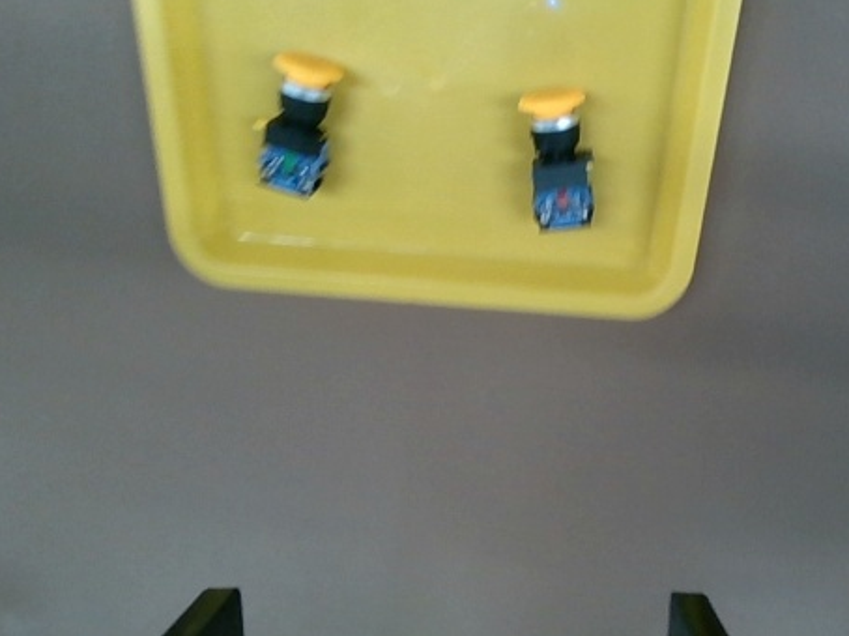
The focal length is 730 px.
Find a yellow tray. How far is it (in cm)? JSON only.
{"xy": [432, 277], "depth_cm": 47.3}
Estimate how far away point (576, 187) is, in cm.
43.2
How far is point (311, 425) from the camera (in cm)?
55.0
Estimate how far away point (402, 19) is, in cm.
42.2
